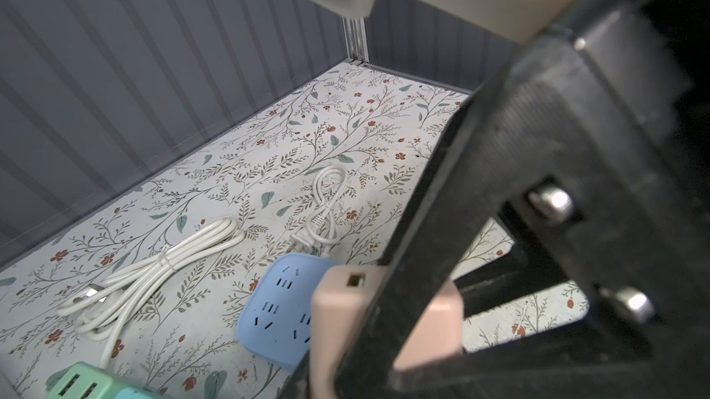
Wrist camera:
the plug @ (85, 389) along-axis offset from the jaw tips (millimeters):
63
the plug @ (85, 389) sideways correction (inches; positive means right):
-8.1
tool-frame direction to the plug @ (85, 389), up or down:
down
